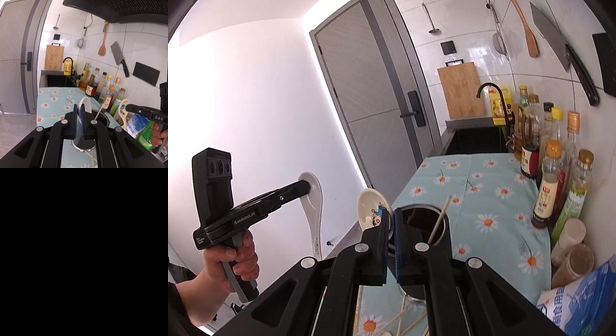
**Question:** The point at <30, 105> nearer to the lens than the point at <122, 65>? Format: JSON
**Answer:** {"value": false}

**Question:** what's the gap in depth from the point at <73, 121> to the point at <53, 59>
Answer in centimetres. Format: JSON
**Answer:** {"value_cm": 95.0}

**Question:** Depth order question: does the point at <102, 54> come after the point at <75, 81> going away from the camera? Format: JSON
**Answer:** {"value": false}

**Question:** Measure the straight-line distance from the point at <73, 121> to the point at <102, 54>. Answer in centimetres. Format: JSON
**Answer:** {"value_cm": 70.0}

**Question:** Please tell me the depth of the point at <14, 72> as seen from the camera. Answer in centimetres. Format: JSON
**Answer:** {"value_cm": 85.0}

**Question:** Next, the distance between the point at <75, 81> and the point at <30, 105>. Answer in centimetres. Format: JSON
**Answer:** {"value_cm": 96.4}

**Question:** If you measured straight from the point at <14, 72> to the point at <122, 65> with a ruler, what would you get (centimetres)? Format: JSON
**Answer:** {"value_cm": 134.2}

